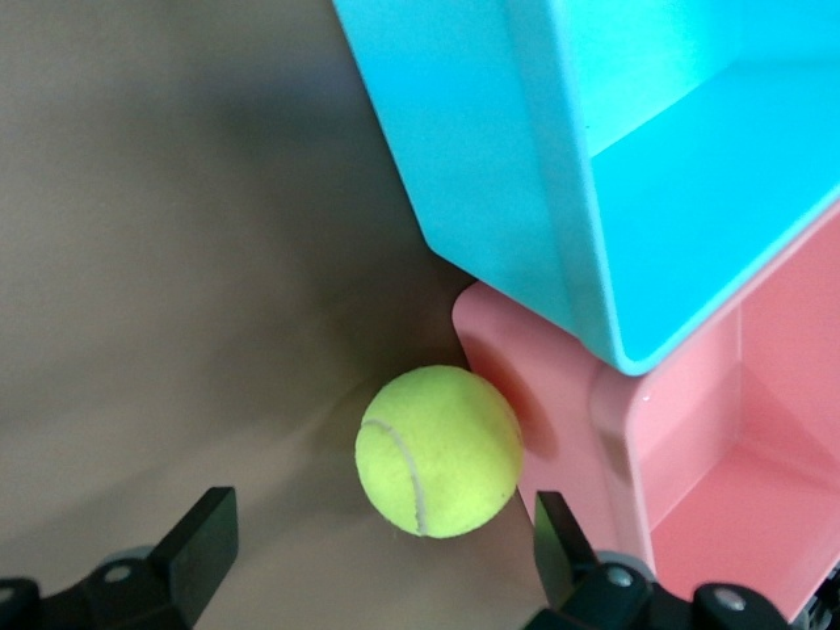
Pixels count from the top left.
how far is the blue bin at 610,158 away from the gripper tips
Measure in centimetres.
About 19.0 centimetres.
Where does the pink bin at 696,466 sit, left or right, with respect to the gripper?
Right.
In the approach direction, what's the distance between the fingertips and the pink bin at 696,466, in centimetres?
About 24.8 centimetres.
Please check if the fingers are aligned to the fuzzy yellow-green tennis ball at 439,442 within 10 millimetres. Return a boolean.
False
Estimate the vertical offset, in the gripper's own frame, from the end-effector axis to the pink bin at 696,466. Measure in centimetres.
Down: 9.5 centimetres.
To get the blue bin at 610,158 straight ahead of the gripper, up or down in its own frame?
Up.
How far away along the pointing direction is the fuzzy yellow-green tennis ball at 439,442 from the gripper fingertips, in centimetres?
About 1.6 centimetres.
